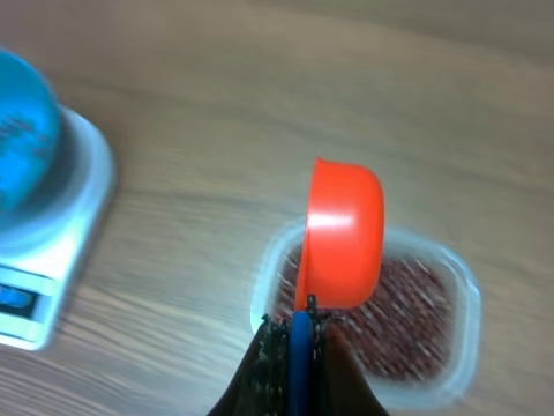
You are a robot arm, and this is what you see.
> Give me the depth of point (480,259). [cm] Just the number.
33.3
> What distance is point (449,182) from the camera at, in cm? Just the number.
36.1
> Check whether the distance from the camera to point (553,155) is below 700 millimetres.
yep
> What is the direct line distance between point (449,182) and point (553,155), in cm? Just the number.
11.5
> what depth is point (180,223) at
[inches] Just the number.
14.8
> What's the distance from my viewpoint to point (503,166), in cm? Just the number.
36.0
